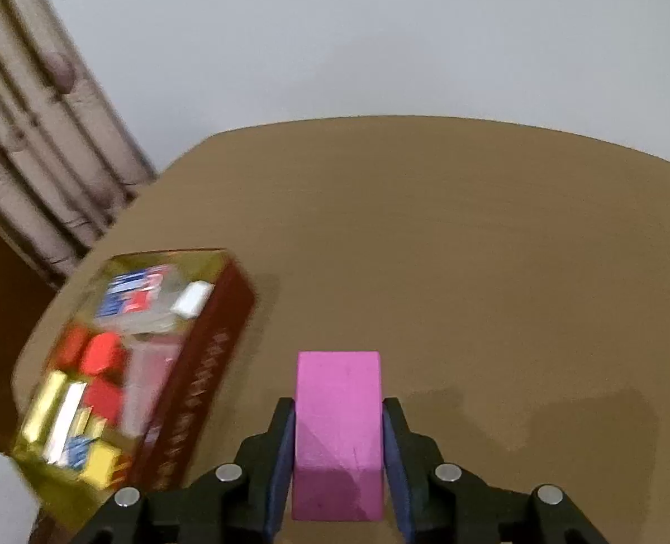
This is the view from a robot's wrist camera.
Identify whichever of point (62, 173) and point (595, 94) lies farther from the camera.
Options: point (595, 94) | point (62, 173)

point (62, 173)

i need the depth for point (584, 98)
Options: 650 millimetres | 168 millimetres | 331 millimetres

331 millimetres

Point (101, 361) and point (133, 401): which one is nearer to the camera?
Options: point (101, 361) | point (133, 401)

point (133, 401)

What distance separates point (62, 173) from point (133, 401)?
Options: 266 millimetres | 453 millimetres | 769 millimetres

769 millimetres

